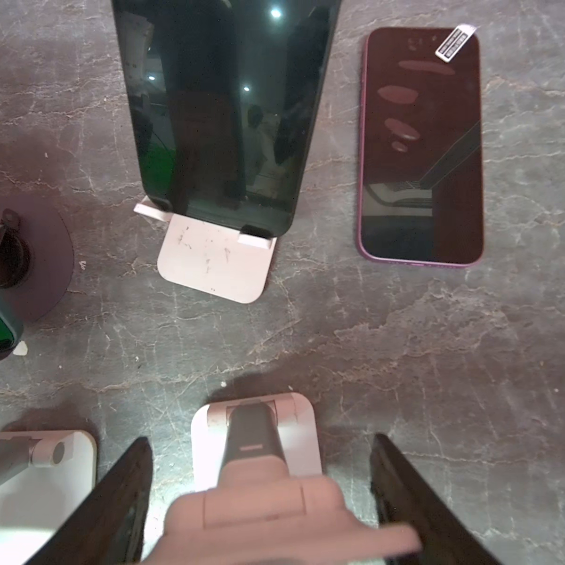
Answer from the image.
Pretend the robot grabs the phone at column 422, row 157 and brings it to the white stand at column 214, row 260. Does the gripper carry it left or right in the frame? Return JSON.
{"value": "left"}
Where the white stand at column 214, row 260 is the reference, is the small white sticker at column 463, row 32 right or left of it in the photo? Return JSON.
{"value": "right"}
If someone slid the phone over to the white stand at column 214, row 260, would it travel up or down in the frame? Return JSON.
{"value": "down"}
Is the phone narrow enough to fit between the fingers when they open to 0.03 m? Return JSON.
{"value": false}
If the robot picked up the small white sticker, which way would it have to carry it in the image to reach the phone, down or up? Return JSON.
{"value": "down"}
